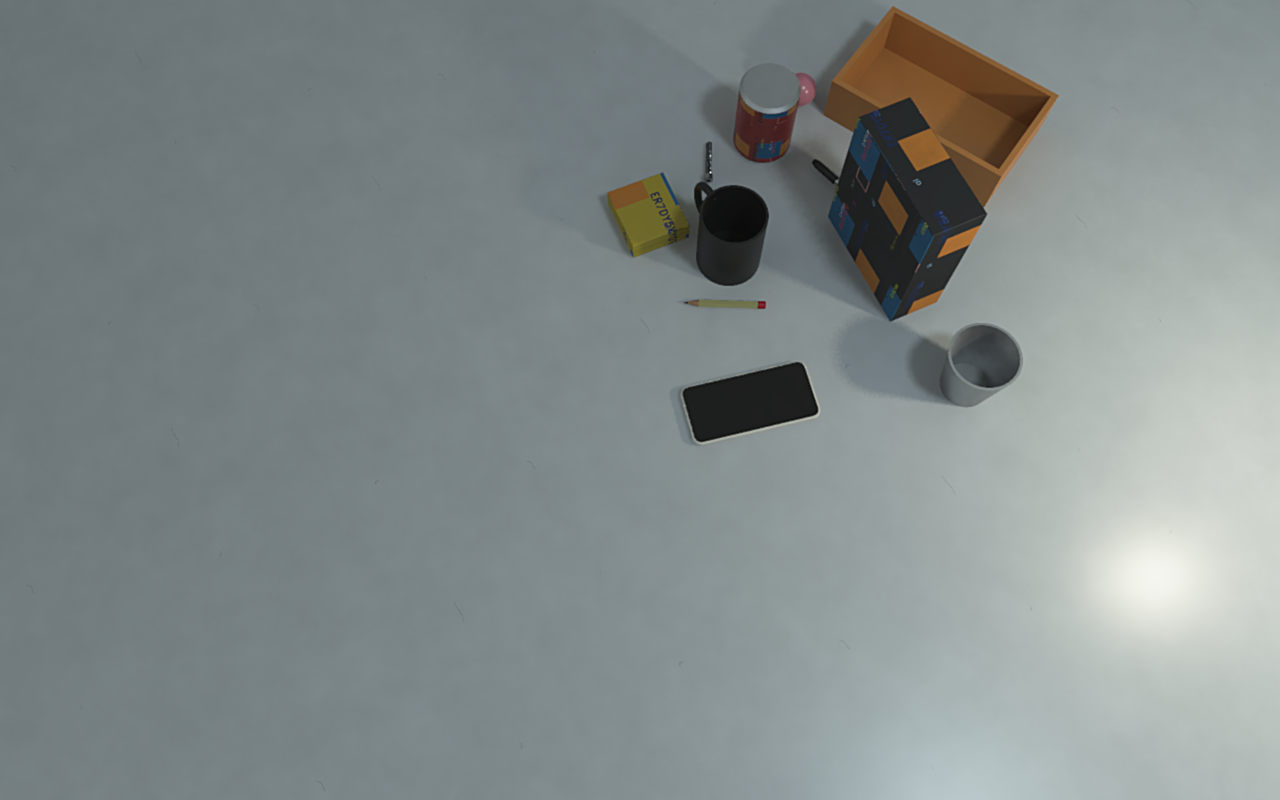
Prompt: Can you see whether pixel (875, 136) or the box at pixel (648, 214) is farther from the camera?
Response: the box at pixel (648, 214)

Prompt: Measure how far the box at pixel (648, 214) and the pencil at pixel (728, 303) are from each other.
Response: 0.5ft

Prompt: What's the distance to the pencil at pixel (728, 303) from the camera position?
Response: 4.0ft

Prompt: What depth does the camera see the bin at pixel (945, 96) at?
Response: 4.4ft

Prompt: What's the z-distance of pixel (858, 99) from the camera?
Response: 4.2ft

